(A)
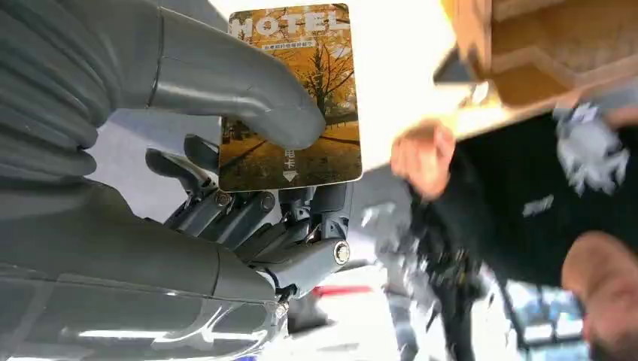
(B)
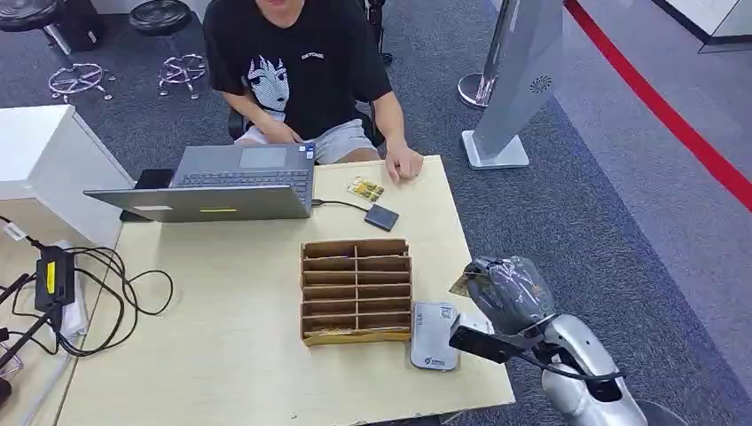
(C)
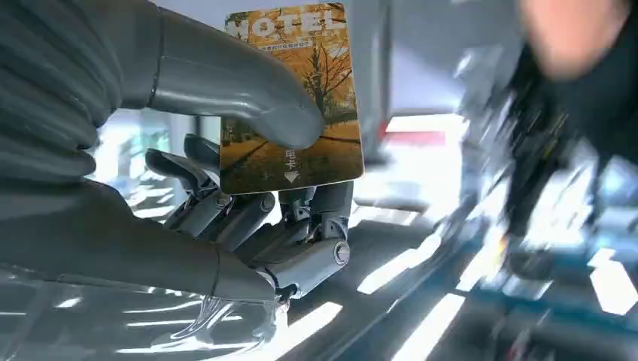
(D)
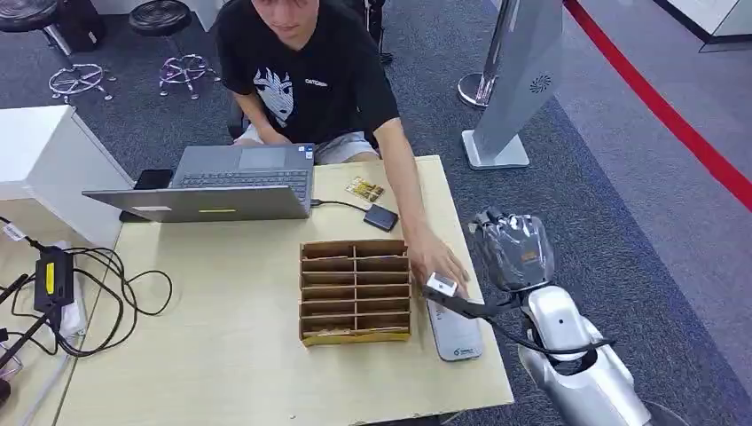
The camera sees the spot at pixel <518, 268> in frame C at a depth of 6.0 feet.
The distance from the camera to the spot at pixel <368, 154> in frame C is 4.2 feet.
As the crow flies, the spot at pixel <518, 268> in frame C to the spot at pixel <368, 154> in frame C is 4.1 feet.
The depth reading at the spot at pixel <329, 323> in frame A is 4.5 feet.
